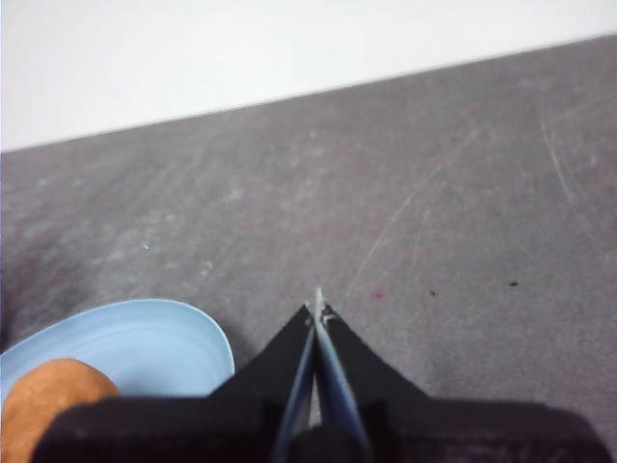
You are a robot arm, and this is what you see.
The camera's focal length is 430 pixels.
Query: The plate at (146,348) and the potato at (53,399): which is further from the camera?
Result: plate
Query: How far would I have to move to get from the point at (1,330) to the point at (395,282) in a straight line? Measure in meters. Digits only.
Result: 0.332
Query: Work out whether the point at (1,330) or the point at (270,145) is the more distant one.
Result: point at (270,145)
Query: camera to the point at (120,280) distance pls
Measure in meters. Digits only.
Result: 0.394
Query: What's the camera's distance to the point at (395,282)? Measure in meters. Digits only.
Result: 0.317
